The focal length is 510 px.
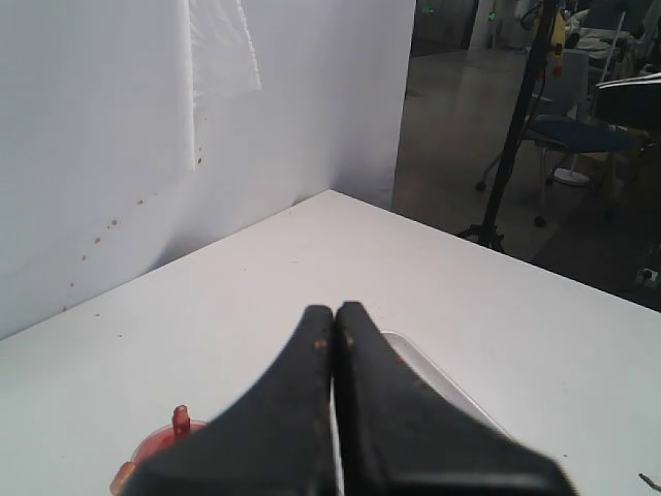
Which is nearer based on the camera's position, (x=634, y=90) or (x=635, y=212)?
(x=634, y=90)

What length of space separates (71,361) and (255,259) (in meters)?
0.294

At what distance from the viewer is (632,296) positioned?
2449 mm

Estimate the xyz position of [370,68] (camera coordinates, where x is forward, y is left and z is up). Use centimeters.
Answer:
(93.8, -7.7, 28.8)

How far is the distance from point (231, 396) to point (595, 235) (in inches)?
118.44

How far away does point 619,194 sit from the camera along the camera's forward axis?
3.454 m

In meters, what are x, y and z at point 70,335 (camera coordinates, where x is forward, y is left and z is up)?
(0.599, 0.301, -0.129)

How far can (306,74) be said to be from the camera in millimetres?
824

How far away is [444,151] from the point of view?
4.065m

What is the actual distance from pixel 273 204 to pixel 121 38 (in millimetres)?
408

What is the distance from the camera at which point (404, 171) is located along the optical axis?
3.631 m

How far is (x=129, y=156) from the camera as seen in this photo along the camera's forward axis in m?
0.617

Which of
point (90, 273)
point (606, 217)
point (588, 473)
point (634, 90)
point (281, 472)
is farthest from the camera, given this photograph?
point (606, 217)

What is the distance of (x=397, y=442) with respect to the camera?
0.064 meters

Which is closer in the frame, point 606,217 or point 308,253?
point 308,253

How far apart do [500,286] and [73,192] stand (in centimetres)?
60.4

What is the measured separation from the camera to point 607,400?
0.590 meters

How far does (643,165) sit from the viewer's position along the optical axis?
11.276 ft

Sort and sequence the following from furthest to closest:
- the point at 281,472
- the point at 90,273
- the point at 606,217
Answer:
the point at 606,217 → the point at 90,273 → the point at 281,472

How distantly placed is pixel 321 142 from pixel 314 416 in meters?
0.880

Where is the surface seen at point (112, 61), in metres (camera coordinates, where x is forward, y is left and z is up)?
(0.550, 0.232, 0.175)

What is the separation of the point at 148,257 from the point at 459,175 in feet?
10.448

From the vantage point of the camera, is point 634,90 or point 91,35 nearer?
point 634,90
